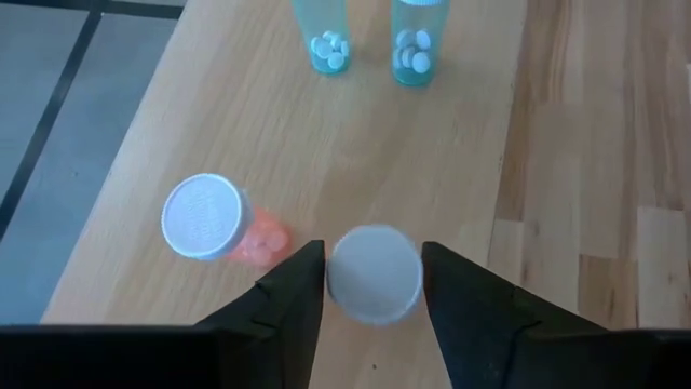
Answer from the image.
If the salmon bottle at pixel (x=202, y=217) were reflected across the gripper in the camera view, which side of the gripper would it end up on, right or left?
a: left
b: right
b
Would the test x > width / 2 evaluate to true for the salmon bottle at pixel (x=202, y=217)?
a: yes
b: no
b
